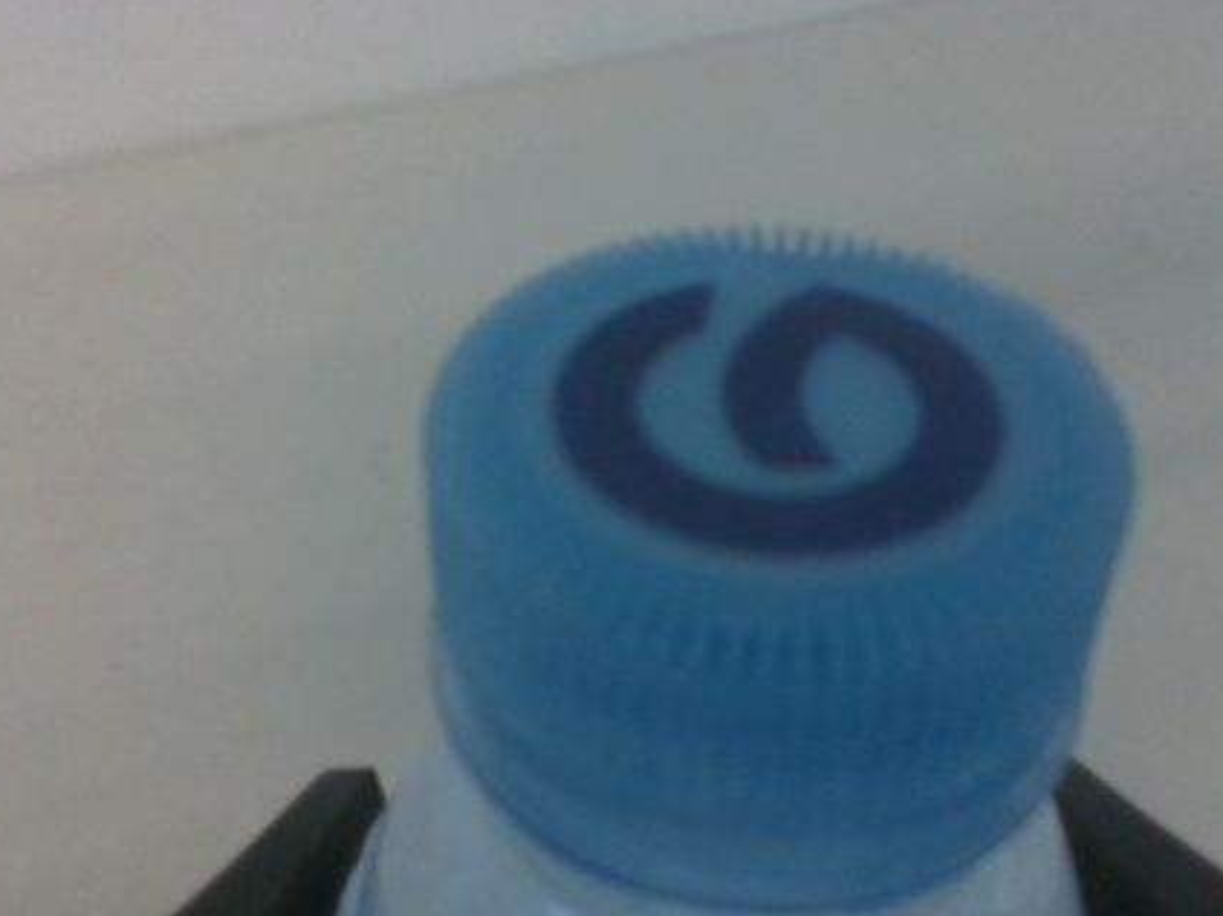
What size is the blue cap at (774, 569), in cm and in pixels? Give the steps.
Physical size ≈ 16.7 cm
Opposite edges: (435, 569), (1108, 569)
Size in pixels = 1108 - 435 = 673 px
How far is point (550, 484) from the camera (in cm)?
37.0
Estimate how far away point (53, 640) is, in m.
0.289
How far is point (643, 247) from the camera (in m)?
0.426
